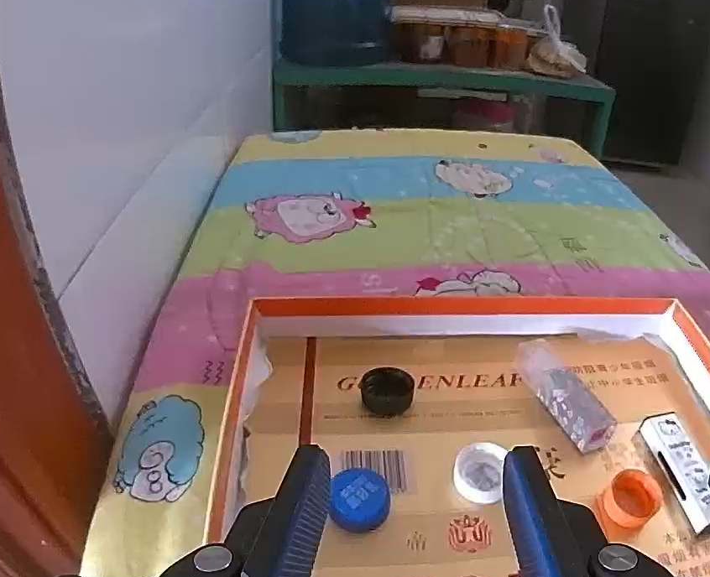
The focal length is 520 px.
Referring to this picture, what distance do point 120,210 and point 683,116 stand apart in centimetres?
246.4

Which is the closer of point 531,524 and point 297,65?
point 531,524

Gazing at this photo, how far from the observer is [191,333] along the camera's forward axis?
34.9 cm

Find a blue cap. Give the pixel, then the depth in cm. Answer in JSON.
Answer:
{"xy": [359, 499], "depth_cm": 22.0}

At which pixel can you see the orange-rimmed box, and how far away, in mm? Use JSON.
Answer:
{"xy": [464, 306], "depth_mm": 328}

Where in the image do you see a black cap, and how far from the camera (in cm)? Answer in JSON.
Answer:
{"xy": [388, 392], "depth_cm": 28.3}

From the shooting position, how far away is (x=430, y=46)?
111.8 centimetres

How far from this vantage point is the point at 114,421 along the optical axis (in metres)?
0.31

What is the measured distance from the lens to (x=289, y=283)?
0.40 metres

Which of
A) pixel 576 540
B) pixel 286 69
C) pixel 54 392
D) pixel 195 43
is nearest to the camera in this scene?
pixel 576 540

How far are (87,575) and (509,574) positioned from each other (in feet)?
0.67

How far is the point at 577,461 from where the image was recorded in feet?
0.81

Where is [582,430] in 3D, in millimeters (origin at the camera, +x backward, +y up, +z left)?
(-250, -76, -120)

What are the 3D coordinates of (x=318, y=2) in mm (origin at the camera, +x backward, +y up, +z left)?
(-1052, 650, 100)

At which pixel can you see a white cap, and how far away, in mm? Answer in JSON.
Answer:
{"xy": [481, 472], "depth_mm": 235}

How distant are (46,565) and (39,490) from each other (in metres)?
0.08

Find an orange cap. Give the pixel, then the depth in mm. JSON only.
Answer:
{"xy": [632, 497], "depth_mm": 225}

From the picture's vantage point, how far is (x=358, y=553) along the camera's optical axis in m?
0.21

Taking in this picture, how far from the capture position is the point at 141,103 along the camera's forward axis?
0.36 metres

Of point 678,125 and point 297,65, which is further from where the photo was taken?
point 678,125

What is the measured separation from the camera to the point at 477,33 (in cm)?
110.9

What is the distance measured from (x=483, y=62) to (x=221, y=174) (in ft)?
2.66
